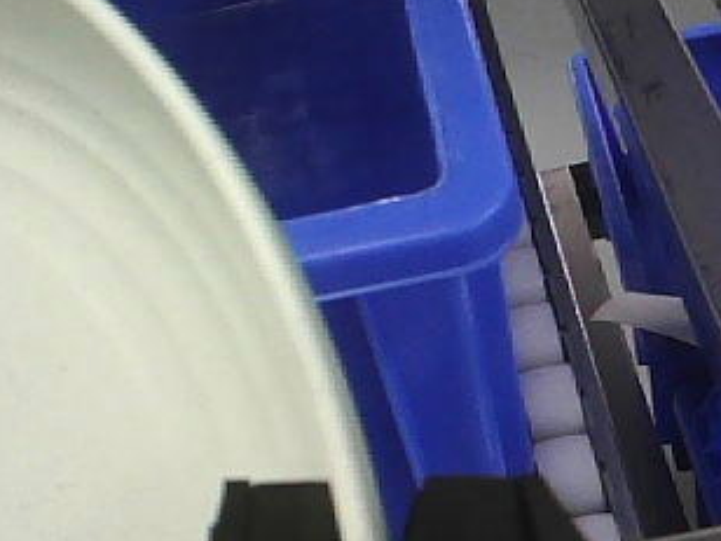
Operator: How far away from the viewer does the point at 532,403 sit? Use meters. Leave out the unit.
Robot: 0.445
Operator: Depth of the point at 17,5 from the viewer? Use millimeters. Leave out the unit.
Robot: 143
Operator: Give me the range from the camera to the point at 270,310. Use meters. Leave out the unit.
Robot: 0.133
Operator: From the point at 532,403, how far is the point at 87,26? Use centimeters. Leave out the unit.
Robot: 33.7
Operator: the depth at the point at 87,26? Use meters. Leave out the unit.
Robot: 0.133
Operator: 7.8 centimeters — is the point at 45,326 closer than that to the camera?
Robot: No
